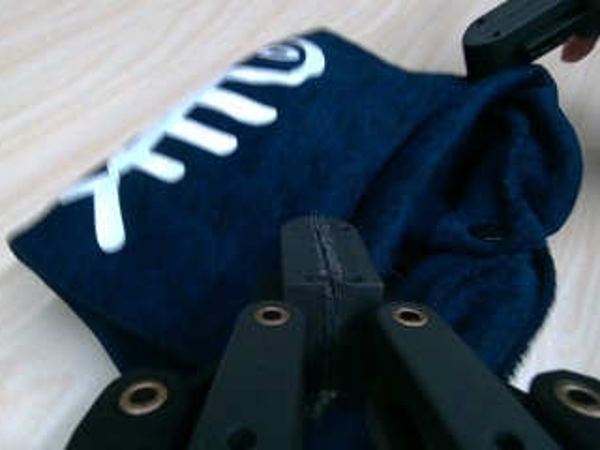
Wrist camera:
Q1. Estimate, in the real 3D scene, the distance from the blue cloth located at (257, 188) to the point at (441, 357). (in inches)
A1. 3.4 in

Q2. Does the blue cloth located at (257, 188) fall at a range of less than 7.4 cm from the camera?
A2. no

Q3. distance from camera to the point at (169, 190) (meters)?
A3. 0.141 m

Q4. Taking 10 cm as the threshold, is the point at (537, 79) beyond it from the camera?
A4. yes

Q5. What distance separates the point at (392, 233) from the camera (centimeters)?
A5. 12.1 cm

